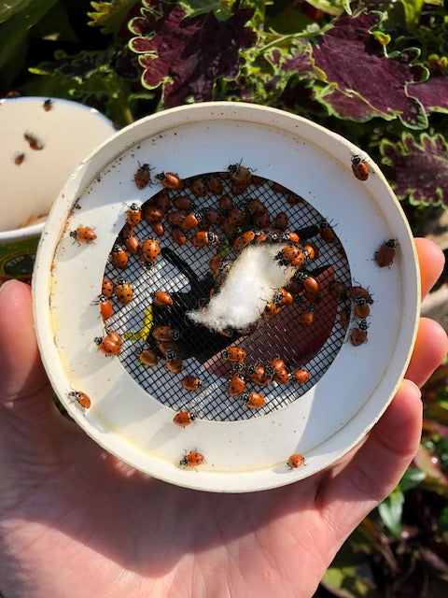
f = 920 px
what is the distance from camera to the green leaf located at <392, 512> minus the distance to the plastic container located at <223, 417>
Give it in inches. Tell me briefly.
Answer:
About 4.1 inches further away.
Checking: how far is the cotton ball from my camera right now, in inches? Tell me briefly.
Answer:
About 9.4 inches.
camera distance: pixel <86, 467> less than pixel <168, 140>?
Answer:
No.
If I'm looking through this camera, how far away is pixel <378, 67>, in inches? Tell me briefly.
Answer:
Estimated at 10.8 inches.
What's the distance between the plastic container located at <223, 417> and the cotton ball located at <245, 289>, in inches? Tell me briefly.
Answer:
That's roughly 1.3 inches.
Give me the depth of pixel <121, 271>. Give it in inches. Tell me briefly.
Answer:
That's 9.5 inches.
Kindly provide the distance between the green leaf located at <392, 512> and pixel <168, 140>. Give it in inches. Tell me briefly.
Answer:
That's roughly 7.0 inches.
